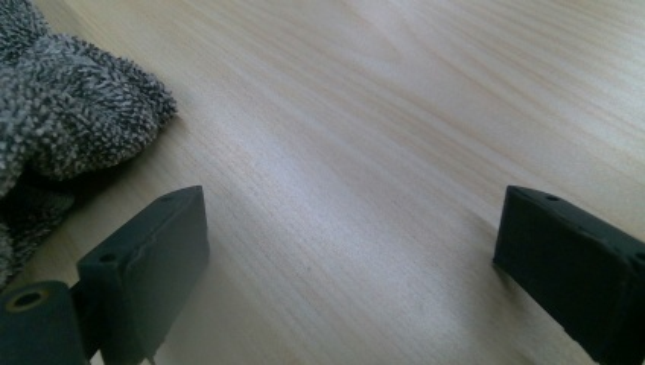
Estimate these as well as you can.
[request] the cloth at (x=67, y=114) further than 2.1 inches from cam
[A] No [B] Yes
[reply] B
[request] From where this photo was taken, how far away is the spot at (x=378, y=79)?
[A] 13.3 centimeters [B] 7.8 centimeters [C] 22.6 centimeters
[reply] A
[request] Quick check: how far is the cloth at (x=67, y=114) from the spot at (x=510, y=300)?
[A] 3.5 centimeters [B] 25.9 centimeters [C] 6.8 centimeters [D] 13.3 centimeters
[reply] D
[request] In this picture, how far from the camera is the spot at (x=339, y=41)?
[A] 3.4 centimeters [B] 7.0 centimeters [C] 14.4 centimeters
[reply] C
